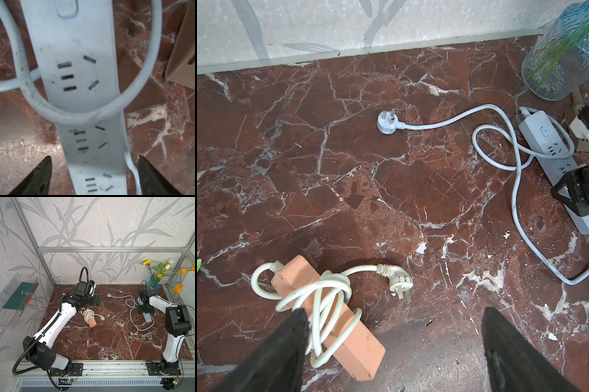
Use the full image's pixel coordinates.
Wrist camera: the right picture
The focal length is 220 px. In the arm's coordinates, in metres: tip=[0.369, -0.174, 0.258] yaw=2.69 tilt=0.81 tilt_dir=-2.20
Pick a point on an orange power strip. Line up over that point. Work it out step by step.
Orange power strip: pixel (354, 335)
Going straight down, the gripper lands at: (365, 287)
Error right in the image ≈ -0.014 m
Error up in the image ≈ -0.047 m
Image right, in the arm's axes = (cos(yaw), sin(yaw)) = (cos(2.69), sin(2.69)) = (-0.900, 0.436)
Image up, in the arm's axes = (-sin(yaw), cos(yaw)) = (-0.436, -0.900)
Move = error right * image right + error up * image up = -0.014 * (-0.900, 0.436) + (-0.047) * (-0.436, -0.900) = (0.033, 0.036) m
Goal = tip + move = (0.369, -0.174) + (0.033, 0.036) = (0.402, -0.138) m
Length of the move = sqrt(0.033^2 + 0.036^2) = 0.049 m
Already lined up (within 0.02 m)? 0.049 >= 0.02, so no
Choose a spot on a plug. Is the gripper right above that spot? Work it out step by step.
Plug: pixel (385, 122)
Going straight down, the gripper lands at: (365, 287)
Error right in the image ≈ 0.023 m
Error up in the image ≈ 0.253 m
Image right, in the arm's axes = (cos(yaw), sin(yaw)) = (cos(2.69), sin(2.69)) = (-0.900, 0.436)
Image up, in the arm's axes = (-sin(yaw), cos(yaw)) = (-0.436, -0.900)
Move = error right * image right + error up * image up = 0.023 * (-0.900, 0.436) + 0.253 * (-0.436, -0.900) = (-0.131, -0.218) m
Goal = tip + move = (0.369, -0.174) + (-0.131, -0.218) = (0.238, -0.392) m
Length of the move = sqrt((-0.131)^2 + (-0.218)^2) = 0.254 m
Lined up (within 0.02 m)? 0.254 >= 0.02, so no
